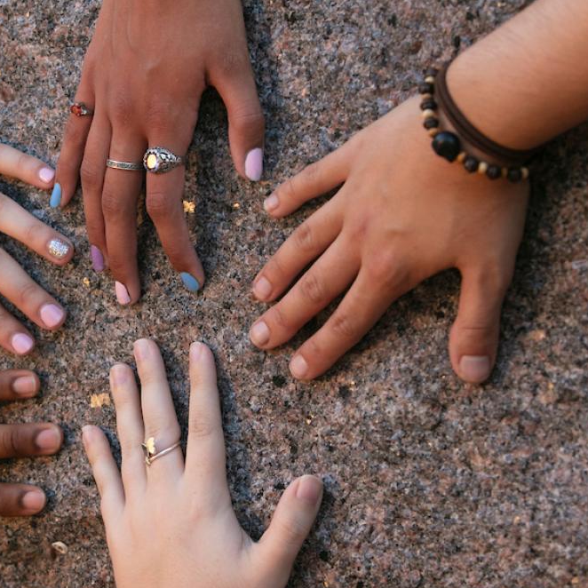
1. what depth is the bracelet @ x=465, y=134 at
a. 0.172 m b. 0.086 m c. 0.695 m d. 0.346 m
c.
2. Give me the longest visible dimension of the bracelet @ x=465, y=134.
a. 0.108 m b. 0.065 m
b.
